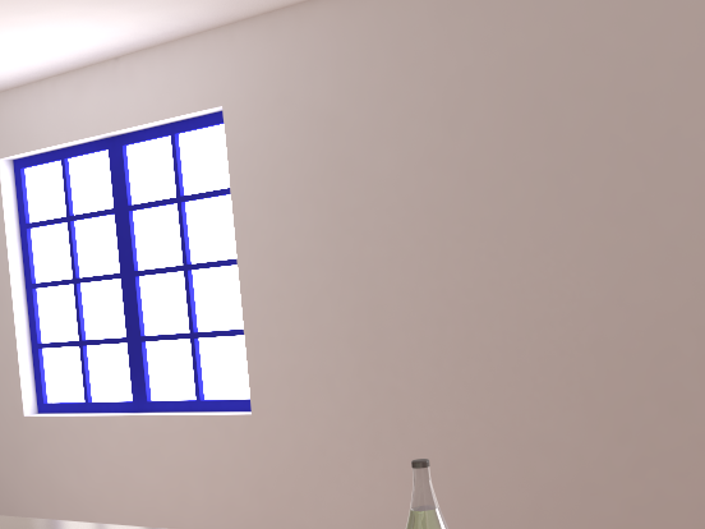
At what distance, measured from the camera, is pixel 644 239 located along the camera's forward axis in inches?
159

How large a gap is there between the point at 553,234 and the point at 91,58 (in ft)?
8.58

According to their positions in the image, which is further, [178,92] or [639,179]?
[178,92]

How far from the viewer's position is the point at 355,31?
478 centimetres

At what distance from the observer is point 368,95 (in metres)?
4.75

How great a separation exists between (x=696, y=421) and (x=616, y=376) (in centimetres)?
33

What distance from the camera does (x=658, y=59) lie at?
13.1 feet

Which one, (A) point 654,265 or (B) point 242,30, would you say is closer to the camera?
(A) point 654,265

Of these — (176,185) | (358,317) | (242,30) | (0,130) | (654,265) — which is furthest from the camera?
(0,130)

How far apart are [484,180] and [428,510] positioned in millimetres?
3148

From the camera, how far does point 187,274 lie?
5.58 m

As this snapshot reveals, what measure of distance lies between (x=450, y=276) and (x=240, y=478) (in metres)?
1.52

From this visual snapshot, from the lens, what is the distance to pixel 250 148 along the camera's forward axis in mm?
5160

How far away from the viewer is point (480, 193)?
4443 mm

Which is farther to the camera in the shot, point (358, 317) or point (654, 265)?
point (358, 317)

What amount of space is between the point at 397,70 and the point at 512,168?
0.67 m

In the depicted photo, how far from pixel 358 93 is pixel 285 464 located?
66.5 inches

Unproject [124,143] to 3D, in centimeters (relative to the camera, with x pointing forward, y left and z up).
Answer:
(581, 117, 62)

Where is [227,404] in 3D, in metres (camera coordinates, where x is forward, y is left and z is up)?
(5.45, 0.60, -0.68)

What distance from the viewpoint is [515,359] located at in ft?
14.4

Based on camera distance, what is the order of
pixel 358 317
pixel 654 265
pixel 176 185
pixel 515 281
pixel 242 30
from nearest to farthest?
pixel 654 265
pixel 515 281
pixel 358 317
pixel 242 30
pixel 176 185

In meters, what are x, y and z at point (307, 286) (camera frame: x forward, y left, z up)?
(5.00, 0.20, -0.10)

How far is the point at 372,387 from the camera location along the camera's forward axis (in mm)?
4803
